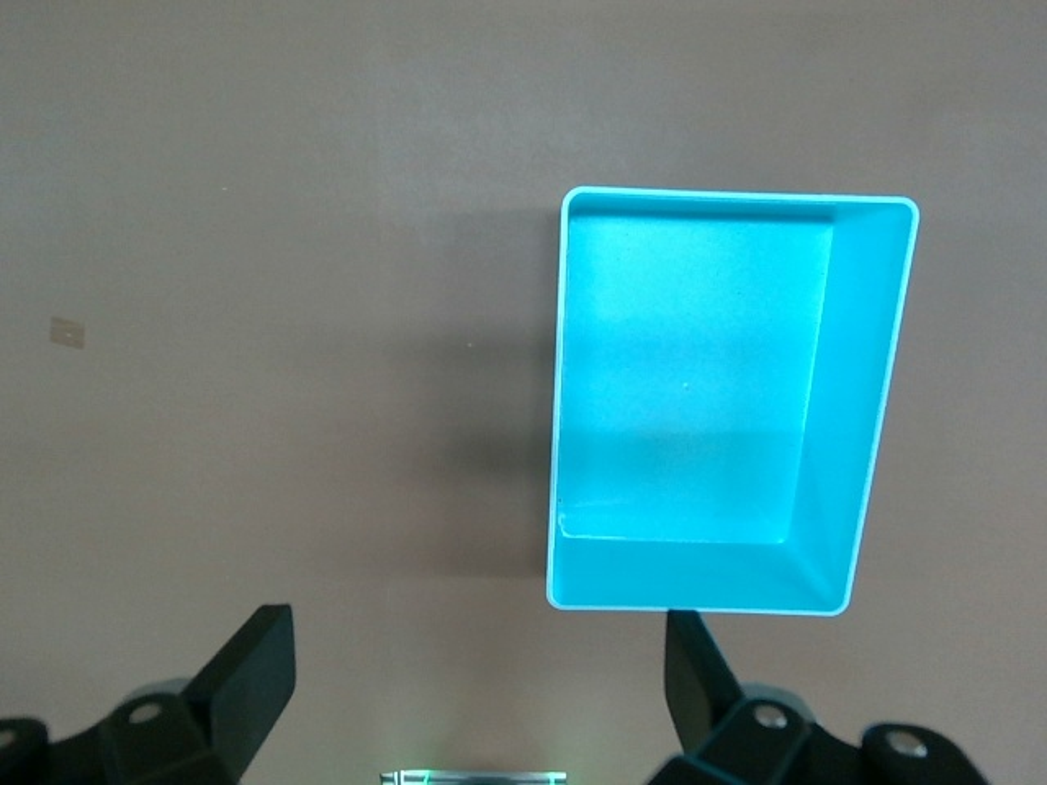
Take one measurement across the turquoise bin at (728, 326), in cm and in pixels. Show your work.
True size ≈ 25.7 cm
Edges: (556, 395), (884, 408)
Size in the image = √((884 − 556)² + (408 − 395)²) = 328 px
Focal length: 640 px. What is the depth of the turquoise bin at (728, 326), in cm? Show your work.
Distance = focal length × true size ÷ size in the image = 640 × 25.7 ÷ 328 = 50.1 cm
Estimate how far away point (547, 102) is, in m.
0.497
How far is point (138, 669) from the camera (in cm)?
63.6
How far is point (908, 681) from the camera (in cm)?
63.2
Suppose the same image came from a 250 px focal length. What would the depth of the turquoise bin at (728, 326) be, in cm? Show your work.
Distance = focal length × true size ÷ size in the image = 250 × 25.7 ÷ 328 = 19.6 cm
